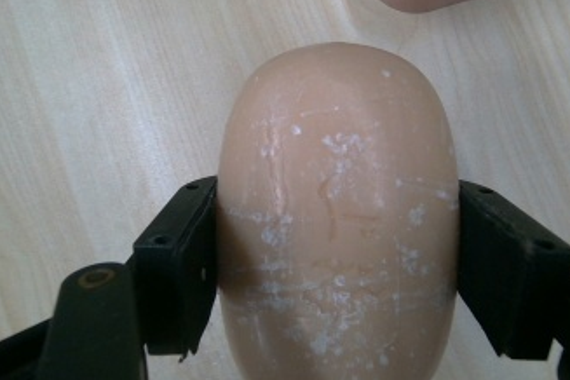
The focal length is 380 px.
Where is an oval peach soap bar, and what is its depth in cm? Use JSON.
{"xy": [339, 187], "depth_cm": 6.6}
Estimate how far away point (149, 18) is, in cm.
14.7
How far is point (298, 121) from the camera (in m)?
0.068
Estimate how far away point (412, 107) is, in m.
0.071
